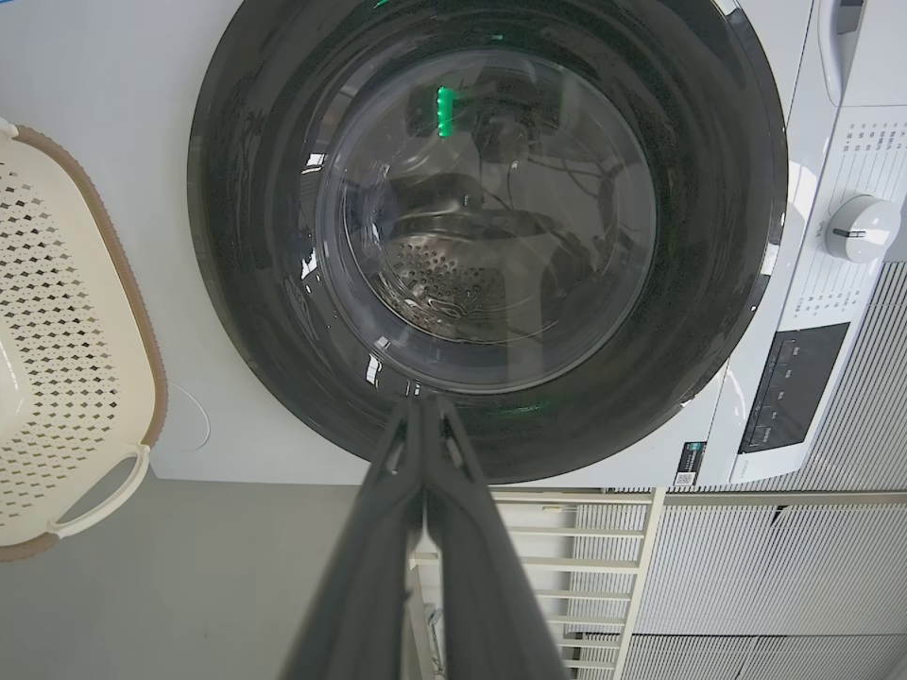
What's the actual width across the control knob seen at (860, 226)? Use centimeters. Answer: Just about 5 cm.
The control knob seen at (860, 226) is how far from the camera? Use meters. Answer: Somewhere near 0.33 m.
